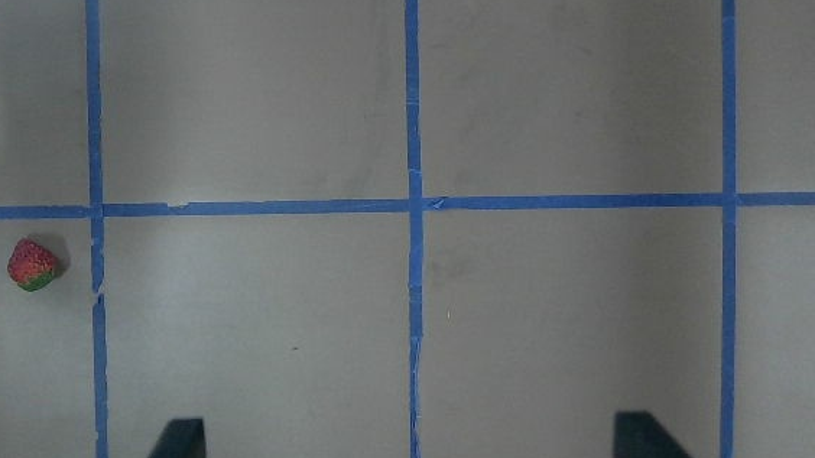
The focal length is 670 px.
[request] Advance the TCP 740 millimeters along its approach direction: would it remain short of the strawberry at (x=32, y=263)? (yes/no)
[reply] No
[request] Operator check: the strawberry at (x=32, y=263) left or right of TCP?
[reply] Left
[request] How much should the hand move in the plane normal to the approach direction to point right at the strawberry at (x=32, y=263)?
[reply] Left: 249 millimeters, down: 30 millimeters
